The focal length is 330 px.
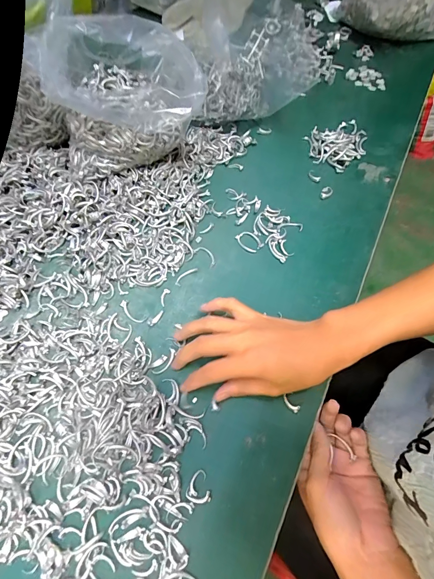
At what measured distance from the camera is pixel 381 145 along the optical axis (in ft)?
1.53

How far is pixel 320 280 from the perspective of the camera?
0.36 metres

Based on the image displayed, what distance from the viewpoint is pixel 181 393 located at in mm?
308

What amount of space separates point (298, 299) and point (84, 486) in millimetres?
262

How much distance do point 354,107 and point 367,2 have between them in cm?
20.0

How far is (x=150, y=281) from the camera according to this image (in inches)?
14.35

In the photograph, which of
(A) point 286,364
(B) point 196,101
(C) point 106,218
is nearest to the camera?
(A) point 286,364

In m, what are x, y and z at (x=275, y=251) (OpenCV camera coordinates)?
(0.067, -0.044, 0.384)

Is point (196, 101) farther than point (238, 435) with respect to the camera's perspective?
Yes

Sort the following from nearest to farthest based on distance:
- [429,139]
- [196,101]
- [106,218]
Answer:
[196,101] → [106,218] → [429,139]

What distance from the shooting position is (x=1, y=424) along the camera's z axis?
0.958 ft

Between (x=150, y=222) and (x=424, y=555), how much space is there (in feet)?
1.24

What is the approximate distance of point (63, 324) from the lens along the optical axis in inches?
13.39

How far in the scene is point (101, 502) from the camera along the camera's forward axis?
0.27 m

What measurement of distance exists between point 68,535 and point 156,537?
68 mm

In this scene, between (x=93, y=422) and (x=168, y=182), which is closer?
(x=93, y=422)

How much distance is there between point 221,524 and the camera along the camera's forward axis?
26.5 cm

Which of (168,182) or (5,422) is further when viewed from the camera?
(168,182)

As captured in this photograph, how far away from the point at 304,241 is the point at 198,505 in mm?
287

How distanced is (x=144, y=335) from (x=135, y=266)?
81mm

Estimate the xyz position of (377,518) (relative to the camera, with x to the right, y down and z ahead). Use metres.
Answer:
(0.129, 0.185, 0.269)

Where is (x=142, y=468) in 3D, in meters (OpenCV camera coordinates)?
(-0.062, 0.149, 0.278)

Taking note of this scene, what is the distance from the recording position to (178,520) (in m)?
0.26
